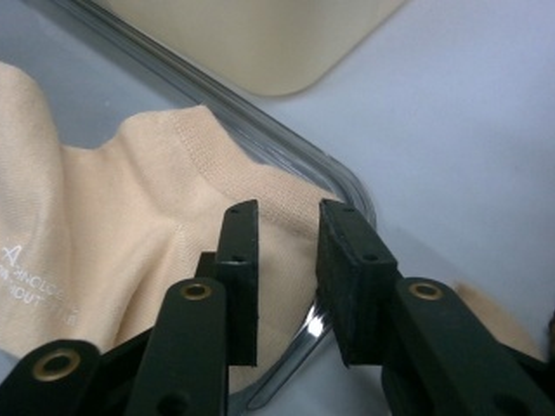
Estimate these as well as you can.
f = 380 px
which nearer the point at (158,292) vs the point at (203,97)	the point at (158,292)
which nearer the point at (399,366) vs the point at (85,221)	the point at (399,366)
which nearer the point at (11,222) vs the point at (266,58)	the point at (11,222)
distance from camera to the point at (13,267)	0.090 m
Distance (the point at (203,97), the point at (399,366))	0.129 m
